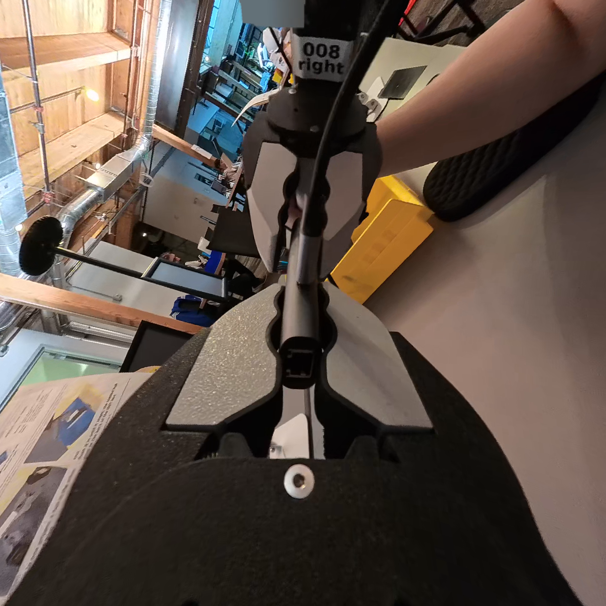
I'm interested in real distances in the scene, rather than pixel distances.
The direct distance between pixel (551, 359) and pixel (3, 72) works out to 4.359 meters.
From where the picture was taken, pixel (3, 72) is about 2.404 meters away.
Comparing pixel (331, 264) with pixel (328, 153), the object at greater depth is pixel (331, 264).
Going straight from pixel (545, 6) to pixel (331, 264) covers 0.297 meters.
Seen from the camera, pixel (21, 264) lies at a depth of 1.524 meters.
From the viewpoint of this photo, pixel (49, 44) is 3.038 meters away.
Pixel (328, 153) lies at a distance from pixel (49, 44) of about 5.214 meters.
